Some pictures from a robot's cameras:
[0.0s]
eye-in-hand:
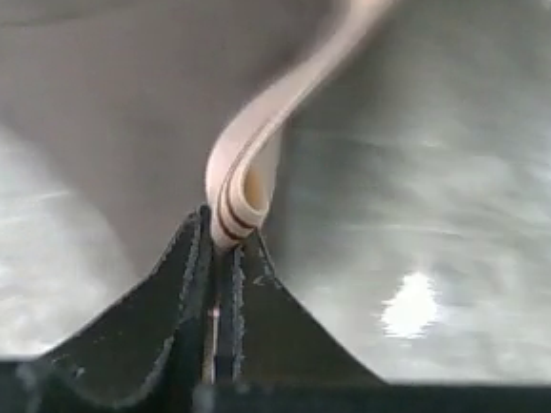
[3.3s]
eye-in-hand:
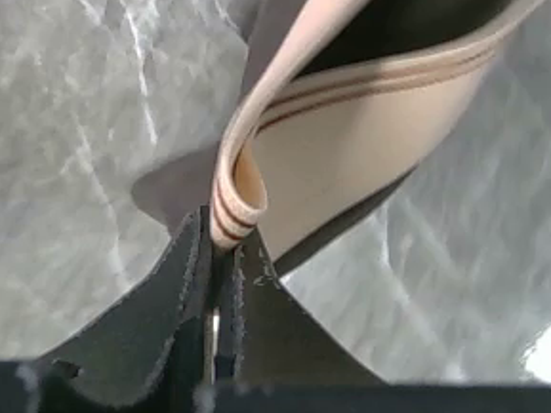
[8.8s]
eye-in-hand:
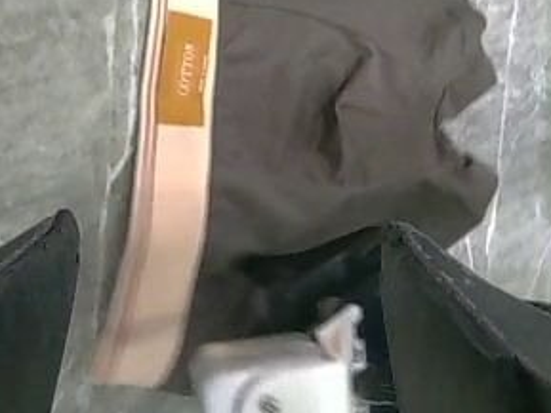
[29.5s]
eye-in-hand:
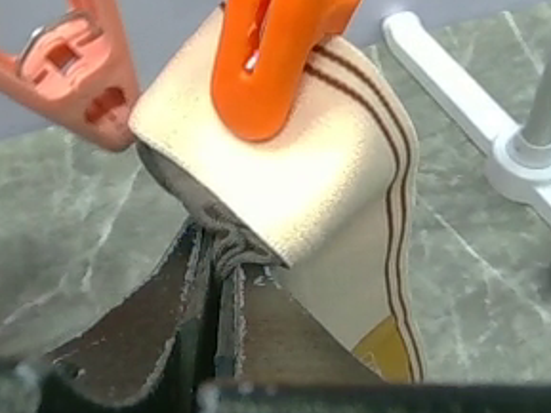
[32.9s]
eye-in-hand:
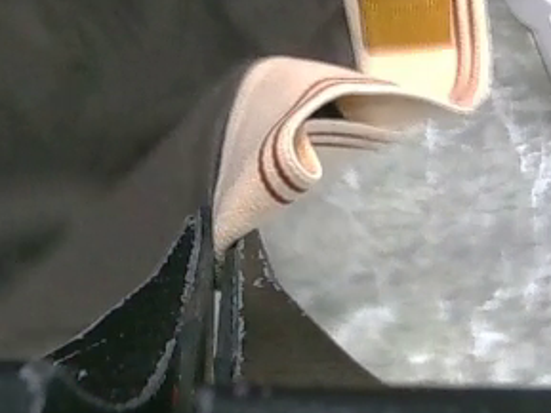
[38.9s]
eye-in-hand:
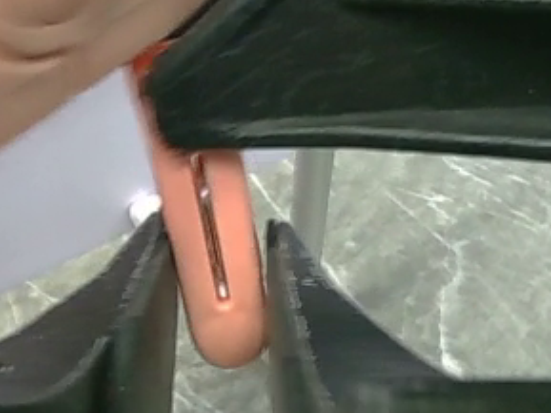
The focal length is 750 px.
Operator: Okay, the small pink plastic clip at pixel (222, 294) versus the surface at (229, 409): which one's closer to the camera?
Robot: small pink plastic clip at pixel (222, 294)
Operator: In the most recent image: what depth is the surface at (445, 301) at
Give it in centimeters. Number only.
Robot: 62.5
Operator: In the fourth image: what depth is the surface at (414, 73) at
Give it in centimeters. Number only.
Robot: 64.2
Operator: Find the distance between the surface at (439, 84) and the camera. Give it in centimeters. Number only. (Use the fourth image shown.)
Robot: 61.7
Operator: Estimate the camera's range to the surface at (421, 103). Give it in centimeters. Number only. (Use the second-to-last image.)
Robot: 15.9
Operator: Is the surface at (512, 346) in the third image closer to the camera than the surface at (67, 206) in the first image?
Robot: yes
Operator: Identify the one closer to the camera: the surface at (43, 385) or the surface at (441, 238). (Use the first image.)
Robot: surface at (43, 385)
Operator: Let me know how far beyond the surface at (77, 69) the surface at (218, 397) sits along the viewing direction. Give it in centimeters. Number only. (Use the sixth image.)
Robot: 43.7
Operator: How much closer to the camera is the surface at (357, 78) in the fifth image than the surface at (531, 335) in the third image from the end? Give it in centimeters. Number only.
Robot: 34.8
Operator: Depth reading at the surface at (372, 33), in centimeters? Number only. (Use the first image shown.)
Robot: 22.5
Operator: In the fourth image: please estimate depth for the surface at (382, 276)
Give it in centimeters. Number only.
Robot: 15.9
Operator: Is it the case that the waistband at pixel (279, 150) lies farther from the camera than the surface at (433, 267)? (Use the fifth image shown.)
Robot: no
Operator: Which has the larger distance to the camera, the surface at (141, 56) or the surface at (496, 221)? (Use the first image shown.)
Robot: surface at (141, 56)
